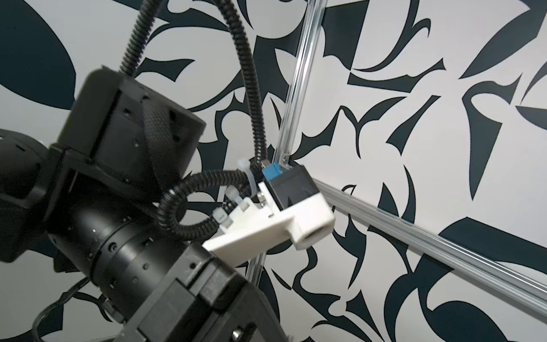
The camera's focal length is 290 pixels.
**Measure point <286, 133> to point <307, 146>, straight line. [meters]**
0.080 m.

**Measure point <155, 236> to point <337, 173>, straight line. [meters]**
0.540 m.

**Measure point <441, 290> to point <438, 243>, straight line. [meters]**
0.086 m.

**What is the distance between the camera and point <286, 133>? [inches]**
32.0 in.

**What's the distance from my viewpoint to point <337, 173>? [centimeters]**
67.6 cm.

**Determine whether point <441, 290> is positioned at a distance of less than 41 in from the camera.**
Yep.

